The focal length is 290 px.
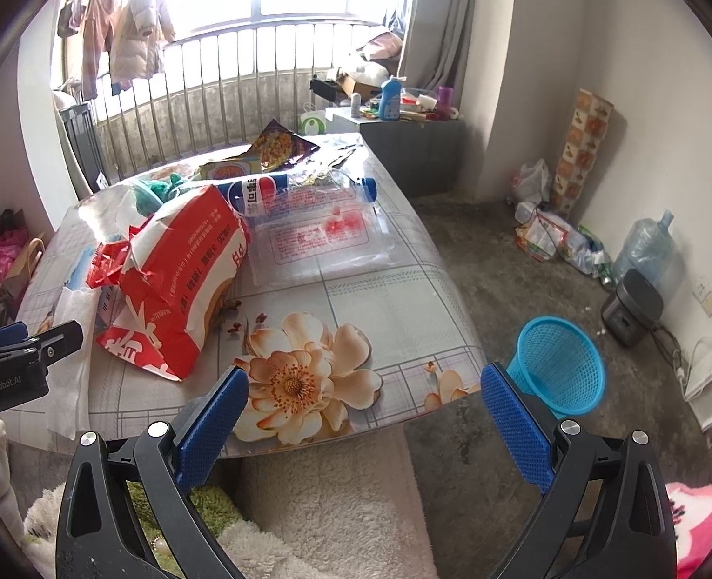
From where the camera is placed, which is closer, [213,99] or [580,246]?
[580,246]

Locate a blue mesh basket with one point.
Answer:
(564, 366)

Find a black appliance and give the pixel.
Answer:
[634,305]

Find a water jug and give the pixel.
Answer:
(648,249)

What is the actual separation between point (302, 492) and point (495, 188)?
1557mm

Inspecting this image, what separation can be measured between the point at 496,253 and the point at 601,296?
1.834ft

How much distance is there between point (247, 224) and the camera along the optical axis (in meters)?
0.26

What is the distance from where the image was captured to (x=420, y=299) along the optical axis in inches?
9.85

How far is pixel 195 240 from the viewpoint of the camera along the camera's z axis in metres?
0.19

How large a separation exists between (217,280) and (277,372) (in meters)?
0.09

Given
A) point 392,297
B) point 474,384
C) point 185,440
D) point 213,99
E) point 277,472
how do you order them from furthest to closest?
point 213,99
point 392,297
point 474,384
point 277,472
point 185,440

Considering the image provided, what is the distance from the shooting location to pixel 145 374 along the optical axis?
0.18m

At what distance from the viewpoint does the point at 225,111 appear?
5.881 feet

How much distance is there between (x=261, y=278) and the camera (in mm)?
255

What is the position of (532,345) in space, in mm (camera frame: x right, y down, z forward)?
(440, 140, 608)

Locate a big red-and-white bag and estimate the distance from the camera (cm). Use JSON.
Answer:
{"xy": [182, 282], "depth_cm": 17.2}

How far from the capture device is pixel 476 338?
0.782 ft

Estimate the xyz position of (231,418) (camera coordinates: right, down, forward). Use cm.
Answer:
(-4.6, 4.7, 9.0)

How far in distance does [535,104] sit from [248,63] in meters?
1.99

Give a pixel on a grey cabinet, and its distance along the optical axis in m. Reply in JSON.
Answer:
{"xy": [406, 142], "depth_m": 1.086}

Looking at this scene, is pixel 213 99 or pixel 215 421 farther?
pixel 213 99

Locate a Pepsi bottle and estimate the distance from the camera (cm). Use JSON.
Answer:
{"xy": [266, 193], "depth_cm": 27.2}

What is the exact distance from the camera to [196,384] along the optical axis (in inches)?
7.19
